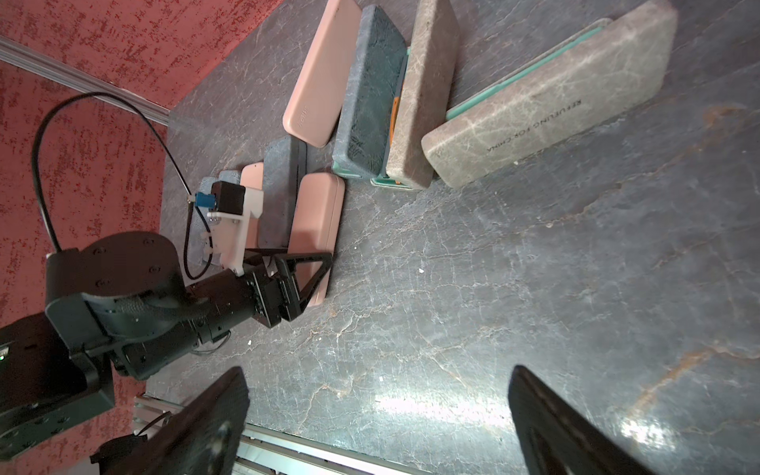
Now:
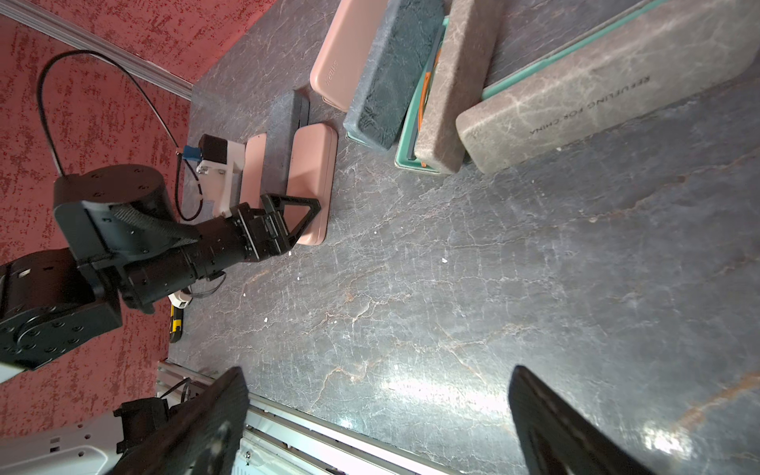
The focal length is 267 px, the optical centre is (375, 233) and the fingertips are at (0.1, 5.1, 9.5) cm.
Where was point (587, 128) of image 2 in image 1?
[536, 144]
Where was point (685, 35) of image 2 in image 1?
[602, 66]
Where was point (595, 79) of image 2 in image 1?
[536, 103]
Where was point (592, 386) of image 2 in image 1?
[560, 379]
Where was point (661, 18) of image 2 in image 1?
[582, 53]
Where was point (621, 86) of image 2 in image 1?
[558, 108]
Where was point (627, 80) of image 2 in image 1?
[563, 103]
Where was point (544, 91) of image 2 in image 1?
[494, 114]
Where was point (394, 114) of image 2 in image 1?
[378, 140]
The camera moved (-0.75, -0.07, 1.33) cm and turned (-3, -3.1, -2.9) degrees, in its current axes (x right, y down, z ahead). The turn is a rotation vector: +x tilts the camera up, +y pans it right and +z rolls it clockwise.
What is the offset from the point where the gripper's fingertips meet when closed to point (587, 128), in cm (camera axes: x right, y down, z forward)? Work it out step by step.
In image 1: (536, 144)
Lens distortion: small
With the camera's turn undone = (536, 144) rotated by (3, 3.1, 2.9) degrees = (565, 134)
Parallax in x = 565 - 587 = -22 px
Pixels from centre = 565 - 375 = 190 px
Depth = (focal length * move right - pixels from centre * move ahead) / parallax = (267 * (-0.75) - 190 * 1.33) / (-22) = (-200.25 - 252.7) / (-22) = -452.95 / (-22) = 20.6 cm
Right of the camera: about 16.4 cm
Down from the camera: about -7.6 cm
From the fingertips = (right, down, depth) - fingertips = (16.4, -7.6, 20.6) - (0.1, 5.1, 9.5) = (16.3, -12.7, 11.1) cm
Is that point where the fingertips would close? no
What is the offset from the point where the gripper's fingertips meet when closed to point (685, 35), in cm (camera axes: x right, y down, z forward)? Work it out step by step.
In image 1: (602, 66)
Lens distortion: small
With the camera's turn undone = (602, 66) rotated by (3, 3.1, 2.9) degrees = (646, 50)
Parallax in x = 646 - 685 = -39 px
Pixels from centre = 646 - 375 = 271 px
Depth = (focal length * move right - pixels from centre * move ahead) / parallax = (267 * (-0.75) - 271 * 1.33) / (-39) = (-200.25 - 360.43) / (-39) = -560.68 / (-39) = 14.4 cm
Right of the camera: about 16.8 cm
Down from the camera: about -10.0 cm
From the fingertips = (right, down, depth) - fingertips = (16.8, -10.0, 14.4) - (0.1, 5.1, 9.5) = (16.7, -15.1, 4.9) cm
Is that point where the fingertips would close? no
